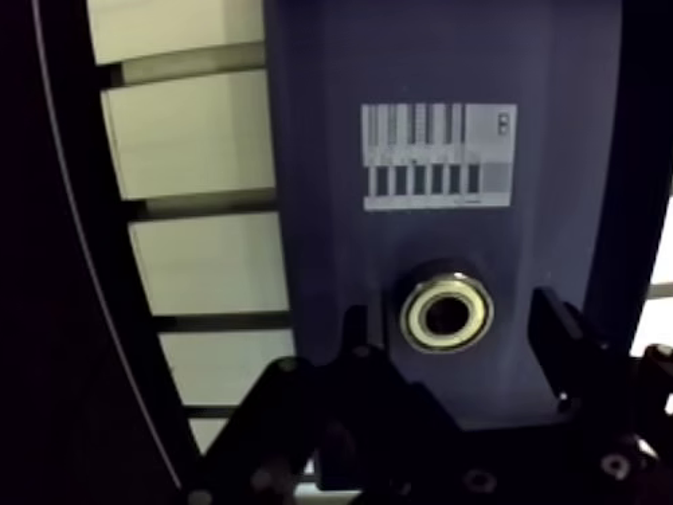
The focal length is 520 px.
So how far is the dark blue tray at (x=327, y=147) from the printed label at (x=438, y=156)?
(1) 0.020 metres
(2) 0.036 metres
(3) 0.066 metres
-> (2)
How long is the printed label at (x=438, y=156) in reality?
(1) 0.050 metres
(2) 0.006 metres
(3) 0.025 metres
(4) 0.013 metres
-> (1)
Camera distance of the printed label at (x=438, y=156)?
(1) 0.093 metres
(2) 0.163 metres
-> (2)
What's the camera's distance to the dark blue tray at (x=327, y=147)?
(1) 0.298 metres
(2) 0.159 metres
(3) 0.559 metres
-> (2)
